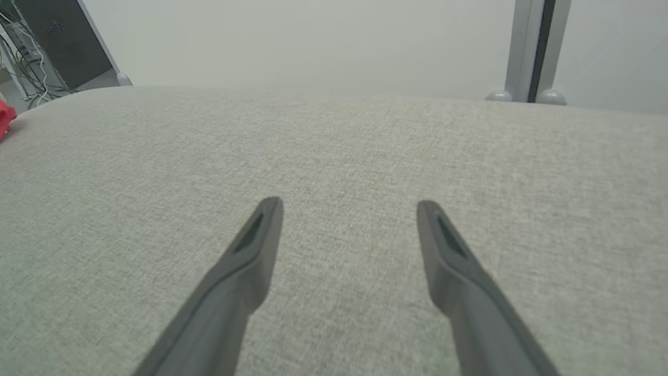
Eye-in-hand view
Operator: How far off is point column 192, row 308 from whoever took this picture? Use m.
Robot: It's roughly 0.071 meters from the lens.
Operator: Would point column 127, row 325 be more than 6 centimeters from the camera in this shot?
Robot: Yes
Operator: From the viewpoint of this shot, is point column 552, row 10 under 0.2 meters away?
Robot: No
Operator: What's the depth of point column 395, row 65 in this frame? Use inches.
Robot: About 21.9 inches from the camera.
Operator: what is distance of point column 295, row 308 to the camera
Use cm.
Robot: I'd say 12.4 centimeters.
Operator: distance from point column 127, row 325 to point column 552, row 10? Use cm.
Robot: Around 55.0 centimeters.
